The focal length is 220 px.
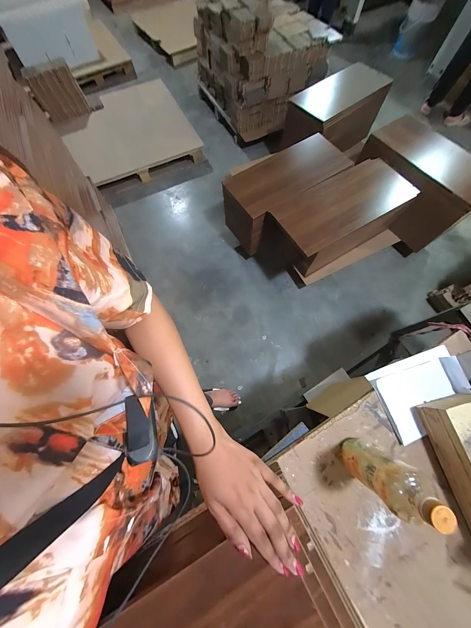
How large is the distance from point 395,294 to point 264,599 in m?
1.77

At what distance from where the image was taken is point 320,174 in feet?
4.13

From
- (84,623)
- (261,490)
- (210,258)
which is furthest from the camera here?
(210,258)

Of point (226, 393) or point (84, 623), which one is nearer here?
point (84, 623)

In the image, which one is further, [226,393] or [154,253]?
[154,253]

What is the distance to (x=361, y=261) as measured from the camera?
1.56 meters

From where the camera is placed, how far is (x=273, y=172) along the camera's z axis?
1.28 metres

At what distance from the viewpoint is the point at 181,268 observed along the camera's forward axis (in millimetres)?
1586

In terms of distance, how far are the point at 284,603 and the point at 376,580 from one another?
293mm

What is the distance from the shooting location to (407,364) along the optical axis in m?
0.51

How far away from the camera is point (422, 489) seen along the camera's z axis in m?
0.30

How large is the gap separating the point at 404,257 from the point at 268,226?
1.11 metres

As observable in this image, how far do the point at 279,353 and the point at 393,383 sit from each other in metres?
0.90

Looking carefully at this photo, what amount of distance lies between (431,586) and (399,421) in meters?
0.29

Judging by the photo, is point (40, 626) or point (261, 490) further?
point (261, 490)

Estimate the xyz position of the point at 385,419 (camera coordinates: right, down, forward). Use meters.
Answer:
(0.329, 0.233, 0.477)

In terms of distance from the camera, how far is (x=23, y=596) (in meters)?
0.13

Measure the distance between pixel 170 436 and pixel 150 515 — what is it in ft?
2.71

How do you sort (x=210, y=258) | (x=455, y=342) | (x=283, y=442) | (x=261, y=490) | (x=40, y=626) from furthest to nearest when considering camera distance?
(x=210, y=258) → (x=455, y=342) → (x=283, y=442) → (x=261, y=490) → (x=40, y=626)

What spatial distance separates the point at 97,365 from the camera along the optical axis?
162 millimetres

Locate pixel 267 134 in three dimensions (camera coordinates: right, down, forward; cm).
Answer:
(29.5, -167.7, 201.9)

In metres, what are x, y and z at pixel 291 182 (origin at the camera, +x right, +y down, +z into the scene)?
(0.326, -0.767, 1.262)

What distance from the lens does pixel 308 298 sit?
4.903 feet
